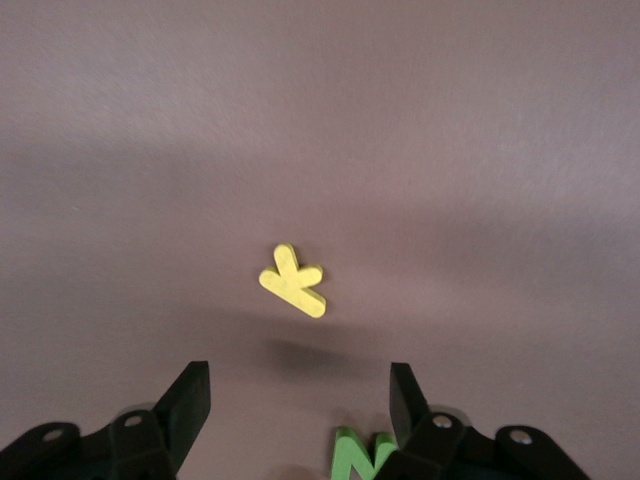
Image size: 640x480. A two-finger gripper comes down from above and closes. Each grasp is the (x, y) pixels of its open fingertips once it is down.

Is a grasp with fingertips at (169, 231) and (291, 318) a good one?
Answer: No

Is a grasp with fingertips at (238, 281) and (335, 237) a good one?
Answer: Yes

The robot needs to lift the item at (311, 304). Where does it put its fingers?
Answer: [[277, 315], [325, 240]]

